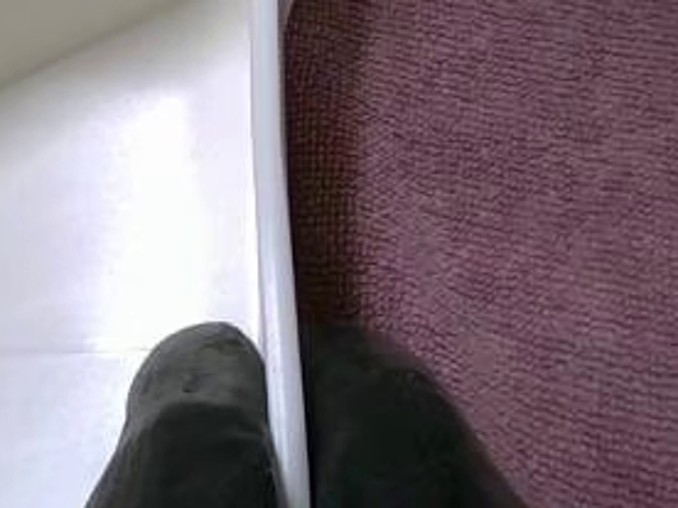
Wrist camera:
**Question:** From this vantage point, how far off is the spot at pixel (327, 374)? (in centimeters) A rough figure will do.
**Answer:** Approximately 8 cm

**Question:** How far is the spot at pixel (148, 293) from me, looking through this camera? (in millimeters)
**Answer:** Approximately 124 mm

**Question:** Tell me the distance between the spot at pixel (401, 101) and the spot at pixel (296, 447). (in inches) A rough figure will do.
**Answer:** Approximately 3 in

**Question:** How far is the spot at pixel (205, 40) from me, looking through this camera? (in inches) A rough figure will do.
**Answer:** Approximately 5 in

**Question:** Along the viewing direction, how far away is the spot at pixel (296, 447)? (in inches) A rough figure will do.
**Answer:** Approximately 3 in

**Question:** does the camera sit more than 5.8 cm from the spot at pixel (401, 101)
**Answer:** Yes

